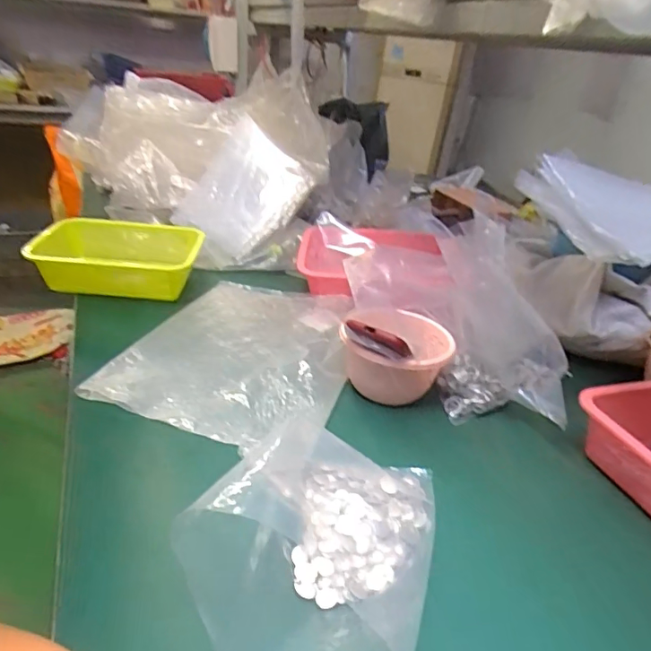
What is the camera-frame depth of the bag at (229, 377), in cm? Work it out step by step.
Opposite edges: (76, 387), (327, 420)
Real size parallel to the image plane: about 37.7 cm
Apparent size = sqrt((327 - 76)^2 + (420 - 387)^2) = 253 px
Focal length: about 510 px
Distance = focal length * real size / apparent size = 510 * 37.7 / 253 = 76.0 cm
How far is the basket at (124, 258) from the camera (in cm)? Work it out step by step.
Opposite edges: (21, 252), (193, 264)
Real size parallel to the image plane: about 31.0 cm
Apparent size = sqrt((193 - 21)^2 + (264 - 252)^2) = 172 px
Distance = focal length * real size / apparent size = 510 * 31.0 / 172 = 91.9 cm
